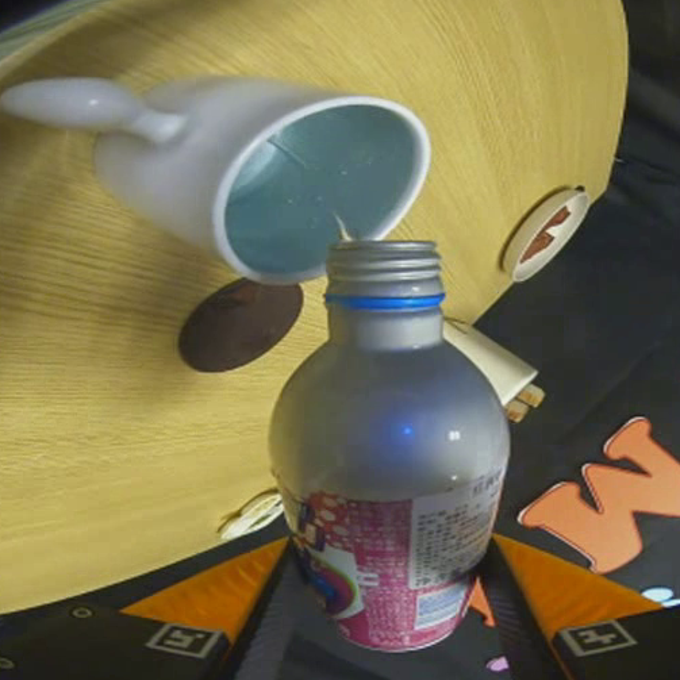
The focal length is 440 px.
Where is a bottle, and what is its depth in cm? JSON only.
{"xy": [391, 450], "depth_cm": 9.8}
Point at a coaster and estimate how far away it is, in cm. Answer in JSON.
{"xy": [238, 325], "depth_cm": 28.2}
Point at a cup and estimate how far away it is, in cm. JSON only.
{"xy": [261, 173], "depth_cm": 15.5}
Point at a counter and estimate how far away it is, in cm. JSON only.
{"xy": [45, 356], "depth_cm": 17.2}
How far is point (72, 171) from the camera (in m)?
0.12
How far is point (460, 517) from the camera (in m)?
0.11
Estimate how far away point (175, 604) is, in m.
0.09
